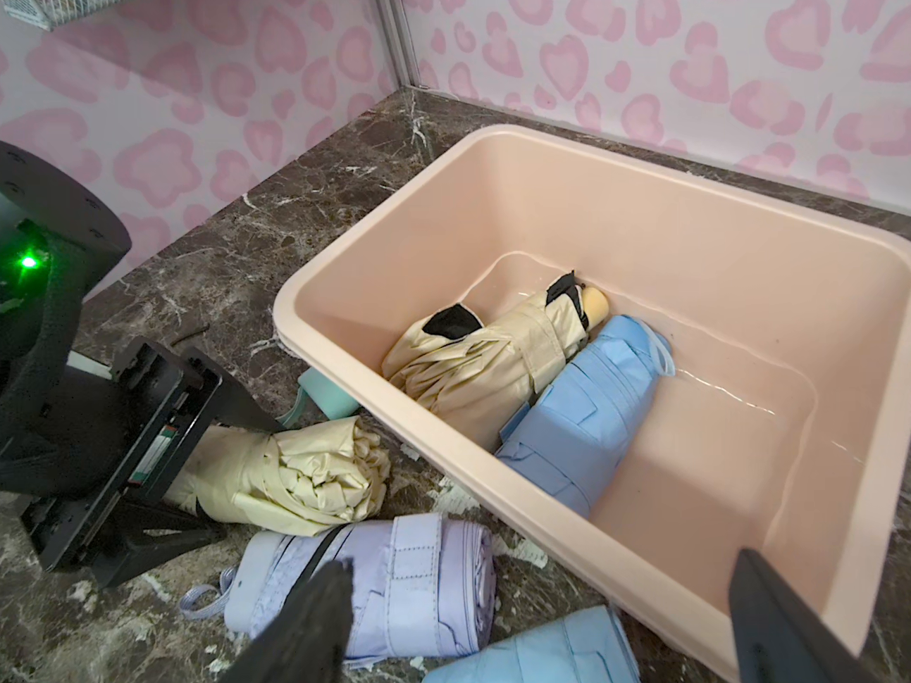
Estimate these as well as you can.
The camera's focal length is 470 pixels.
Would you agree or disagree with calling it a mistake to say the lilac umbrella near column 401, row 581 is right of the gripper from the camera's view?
agree
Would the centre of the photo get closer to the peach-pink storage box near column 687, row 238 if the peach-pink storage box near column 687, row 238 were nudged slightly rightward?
no
